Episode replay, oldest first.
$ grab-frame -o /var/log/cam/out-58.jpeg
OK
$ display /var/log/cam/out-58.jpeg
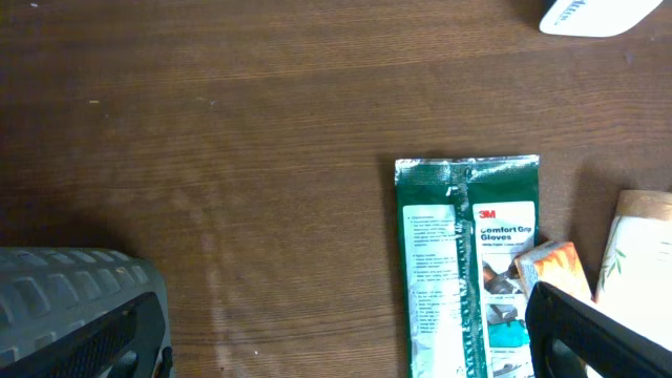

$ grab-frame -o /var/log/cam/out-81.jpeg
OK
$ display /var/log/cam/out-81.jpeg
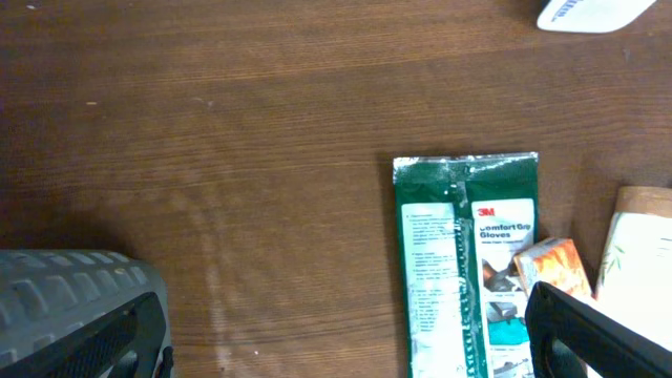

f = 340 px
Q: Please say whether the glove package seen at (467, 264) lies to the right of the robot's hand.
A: Yes
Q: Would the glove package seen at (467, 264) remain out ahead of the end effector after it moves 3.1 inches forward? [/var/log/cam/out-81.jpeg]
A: Yes
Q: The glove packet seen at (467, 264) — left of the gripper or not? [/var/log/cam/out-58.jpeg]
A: No
